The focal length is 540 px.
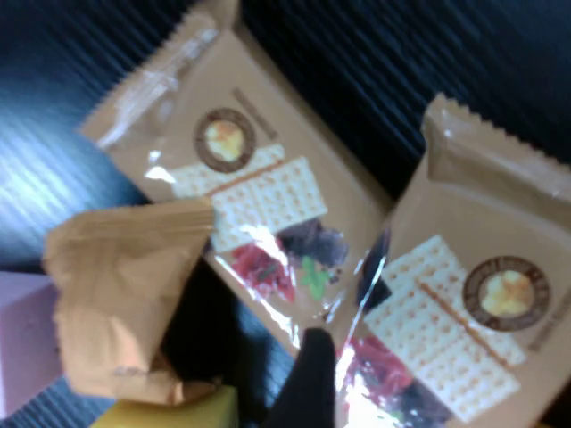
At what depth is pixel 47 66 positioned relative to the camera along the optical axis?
18.4cm

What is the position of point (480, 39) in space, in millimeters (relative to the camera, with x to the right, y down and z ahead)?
(54, -51, 150)

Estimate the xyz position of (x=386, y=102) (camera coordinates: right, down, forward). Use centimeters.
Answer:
(3.0, -3.6, 15.9)

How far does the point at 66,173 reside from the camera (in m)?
0.19

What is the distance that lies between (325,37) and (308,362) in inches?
4.01

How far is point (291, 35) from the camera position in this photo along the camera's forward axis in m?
0.16

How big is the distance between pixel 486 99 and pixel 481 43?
0.01 meters

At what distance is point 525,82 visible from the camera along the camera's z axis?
0.15m

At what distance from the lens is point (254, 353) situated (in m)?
0.19

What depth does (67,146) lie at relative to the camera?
189 millimetres

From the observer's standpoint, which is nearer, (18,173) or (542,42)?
(542,42)

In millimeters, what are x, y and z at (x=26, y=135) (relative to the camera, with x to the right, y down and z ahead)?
(-90, -31, 191)

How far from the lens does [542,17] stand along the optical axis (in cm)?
14.6

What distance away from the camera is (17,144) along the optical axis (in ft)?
0.63

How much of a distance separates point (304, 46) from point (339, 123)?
0.082 ft

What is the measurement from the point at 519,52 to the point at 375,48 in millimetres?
39

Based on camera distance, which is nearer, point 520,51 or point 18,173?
point 520,51

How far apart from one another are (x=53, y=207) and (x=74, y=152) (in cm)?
2.2

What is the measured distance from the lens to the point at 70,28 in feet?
0.59
